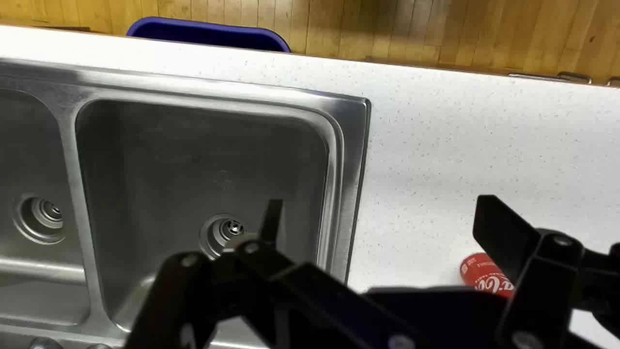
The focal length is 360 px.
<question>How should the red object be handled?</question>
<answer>Grip it gently around its sides and keep it upright, in case it dents or spills.</answer>
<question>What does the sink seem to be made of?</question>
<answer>Stainless steel</answer>
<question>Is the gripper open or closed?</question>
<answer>The gripper is open, with its two black fingers spread wide apart.</answer>
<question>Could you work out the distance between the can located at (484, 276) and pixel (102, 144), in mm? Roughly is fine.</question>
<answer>They're about 608 mm apart.</answer>
